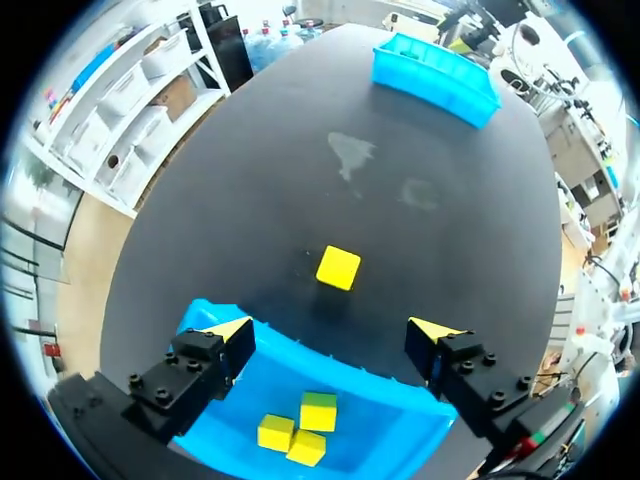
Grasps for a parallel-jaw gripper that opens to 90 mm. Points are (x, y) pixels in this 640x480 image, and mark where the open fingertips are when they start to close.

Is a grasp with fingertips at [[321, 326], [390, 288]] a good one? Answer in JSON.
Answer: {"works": false, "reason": "misses"}

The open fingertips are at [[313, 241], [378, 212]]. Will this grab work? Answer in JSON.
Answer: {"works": false, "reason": "misses"}

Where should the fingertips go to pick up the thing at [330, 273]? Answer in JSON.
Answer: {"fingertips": [[311, 261], [363, 280]]}

